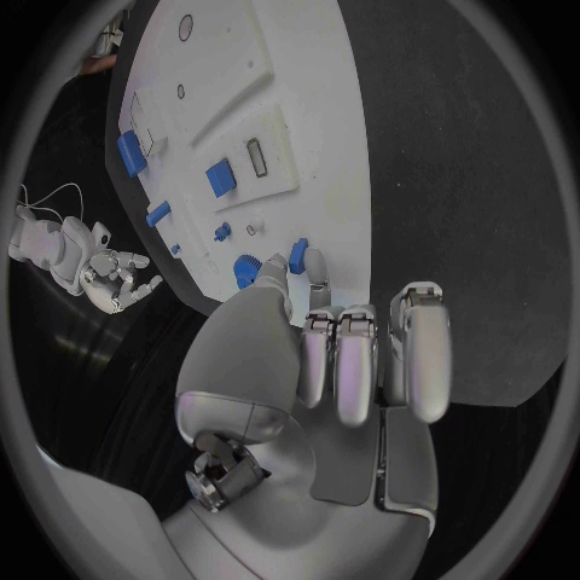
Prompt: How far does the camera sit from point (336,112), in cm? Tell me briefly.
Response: In this image, the depth of point (336,112) is roughly 7.5 centimetres.

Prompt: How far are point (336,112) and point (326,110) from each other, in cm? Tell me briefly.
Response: distance from point (336,112) to point (326,110) is roughly 0.6 centimetres

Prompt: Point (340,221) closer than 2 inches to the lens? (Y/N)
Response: N

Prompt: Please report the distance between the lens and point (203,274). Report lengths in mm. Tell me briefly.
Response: Seen from the camera, point (203,274) lies at a depth of 277 millimetres.

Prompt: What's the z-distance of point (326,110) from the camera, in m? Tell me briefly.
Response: Point (326,110) has a depth from the camera of 0.076 metres.

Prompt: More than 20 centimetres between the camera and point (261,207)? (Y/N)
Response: N

